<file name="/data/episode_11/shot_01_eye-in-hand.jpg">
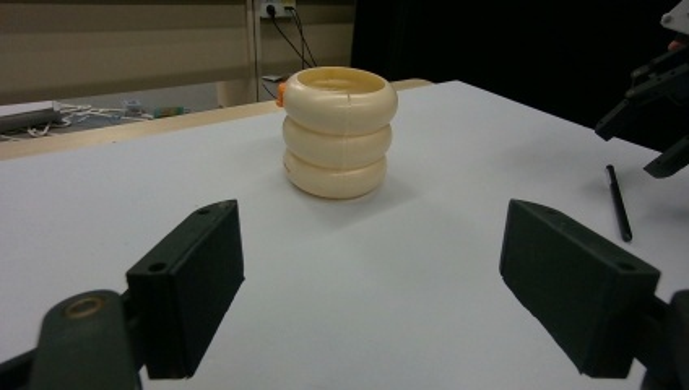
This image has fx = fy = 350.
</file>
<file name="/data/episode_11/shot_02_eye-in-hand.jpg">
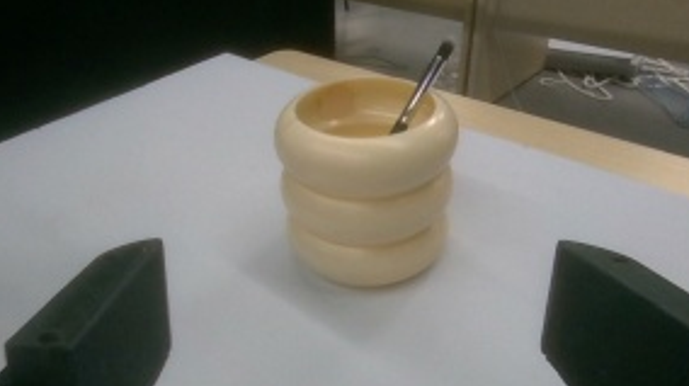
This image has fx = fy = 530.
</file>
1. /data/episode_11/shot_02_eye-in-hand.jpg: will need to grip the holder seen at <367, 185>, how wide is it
95mm wide.
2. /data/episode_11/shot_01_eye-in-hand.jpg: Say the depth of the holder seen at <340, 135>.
That's 291mm.
